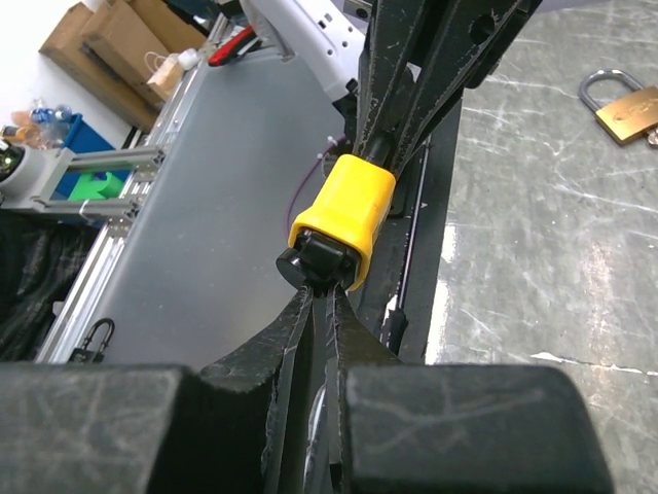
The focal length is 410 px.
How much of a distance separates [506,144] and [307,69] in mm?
399

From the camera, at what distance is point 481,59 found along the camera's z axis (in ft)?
0.551

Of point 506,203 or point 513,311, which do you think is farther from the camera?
point 506,203

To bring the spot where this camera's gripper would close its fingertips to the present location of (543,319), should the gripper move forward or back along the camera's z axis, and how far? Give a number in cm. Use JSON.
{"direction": "forward", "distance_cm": 25.3}

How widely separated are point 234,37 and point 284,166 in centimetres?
37.8

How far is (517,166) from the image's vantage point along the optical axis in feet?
1.608

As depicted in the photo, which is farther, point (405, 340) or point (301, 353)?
point (405, 340)

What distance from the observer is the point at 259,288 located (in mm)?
548

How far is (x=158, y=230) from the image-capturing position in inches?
27.00

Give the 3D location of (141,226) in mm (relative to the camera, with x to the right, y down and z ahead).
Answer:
(-343, -31, 707)

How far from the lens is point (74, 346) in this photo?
0.632 m

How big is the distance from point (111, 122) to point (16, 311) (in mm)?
1796

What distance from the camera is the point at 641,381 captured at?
350 mm

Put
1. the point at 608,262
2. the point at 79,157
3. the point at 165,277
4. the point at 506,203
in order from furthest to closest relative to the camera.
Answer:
the point at 79,157 → the point at 165,277 → the point at 506,203 → the point at 608,262

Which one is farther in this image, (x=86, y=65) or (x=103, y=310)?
(x=86, y=65)

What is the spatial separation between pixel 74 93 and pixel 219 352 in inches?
87.05

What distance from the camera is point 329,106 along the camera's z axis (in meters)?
0.663

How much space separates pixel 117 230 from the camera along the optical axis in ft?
2.388

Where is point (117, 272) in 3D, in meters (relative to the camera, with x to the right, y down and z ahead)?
(-0.368, 0.046, 0.676)

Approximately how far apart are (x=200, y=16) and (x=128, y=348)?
1.385 m

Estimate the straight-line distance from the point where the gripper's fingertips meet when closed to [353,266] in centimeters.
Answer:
2.2

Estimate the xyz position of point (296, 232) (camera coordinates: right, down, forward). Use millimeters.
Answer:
(-13, -4, 136)

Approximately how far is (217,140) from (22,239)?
48.5 centimetres

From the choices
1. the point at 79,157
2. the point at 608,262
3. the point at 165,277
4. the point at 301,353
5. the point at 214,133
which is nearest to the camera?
the point at 301,353

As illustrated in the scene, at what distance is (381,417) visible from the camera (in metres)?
0.031

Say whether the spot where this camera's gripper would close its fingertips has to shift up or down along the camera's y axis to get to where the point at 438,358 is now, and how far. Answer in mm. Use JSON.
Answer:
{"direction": "down", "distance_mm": 101}

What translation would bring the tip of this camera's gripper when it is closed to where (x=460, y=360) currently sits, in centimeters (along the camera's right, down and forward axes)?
(13.2, 10.0, 26.4)
